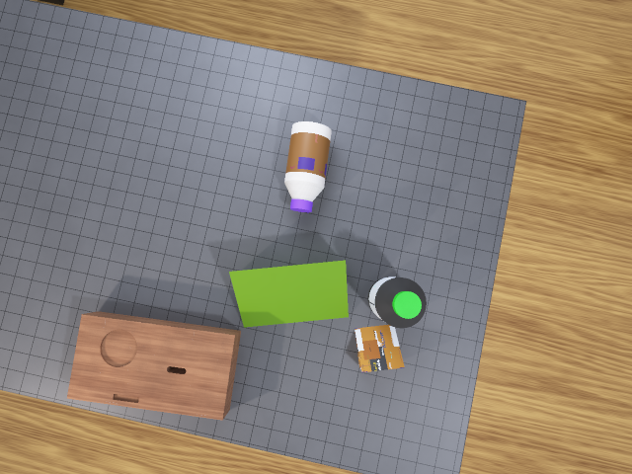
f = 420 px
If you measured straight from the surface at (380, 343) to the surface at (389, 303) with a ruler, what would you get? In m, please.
0.110

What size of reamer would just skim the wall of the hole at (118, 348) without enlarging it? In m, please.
0.049

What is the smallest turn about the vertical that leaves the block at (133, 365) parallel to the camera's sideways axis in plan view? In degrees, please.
7

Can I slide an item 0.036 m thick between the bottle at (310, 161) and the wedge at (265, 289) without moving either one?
yep

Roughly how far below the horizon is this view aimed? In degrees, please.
85

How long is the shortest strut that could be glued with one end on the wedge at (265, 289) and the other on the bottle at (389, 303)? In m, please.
0.030

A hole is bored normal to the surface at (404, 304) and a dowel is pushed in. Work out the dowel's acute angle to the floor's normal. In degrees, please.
0

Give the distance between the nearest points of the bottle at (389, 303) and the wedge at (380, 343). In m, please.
0.006

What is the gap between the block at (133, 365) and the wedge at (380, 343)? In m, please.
0.160

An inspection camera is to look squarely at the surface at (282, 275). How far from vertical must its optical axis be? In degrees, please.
42

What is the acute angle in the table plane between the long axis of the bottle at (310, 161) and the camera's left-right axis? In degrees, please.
83

